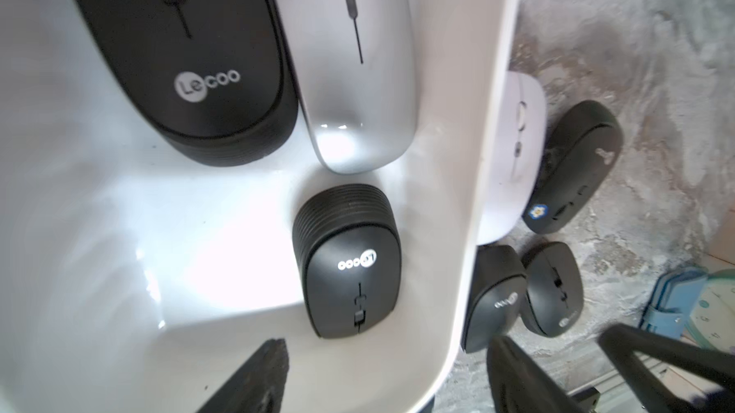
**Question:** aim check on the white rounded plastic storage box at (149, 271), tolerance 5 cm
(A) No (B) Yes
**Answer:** (A) No

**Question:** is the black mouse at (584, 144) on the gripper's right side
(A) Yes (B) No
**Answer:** (A) Yes

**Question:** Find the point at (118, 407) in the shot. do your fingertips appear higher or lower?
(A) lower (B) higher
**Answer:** (B) higher

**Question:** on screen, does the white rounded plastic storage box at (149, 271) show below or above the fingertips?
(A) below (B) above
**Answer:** (B) above

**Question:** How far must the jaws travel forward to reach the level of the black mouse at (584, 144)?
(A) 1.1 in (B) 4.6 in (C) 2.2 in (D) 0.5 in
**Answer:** (B) 4.6 in

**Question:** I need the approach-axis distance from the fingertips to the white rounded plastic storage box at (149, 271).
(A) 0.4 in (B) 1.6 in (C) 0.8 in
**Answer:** (B) 1.6 in

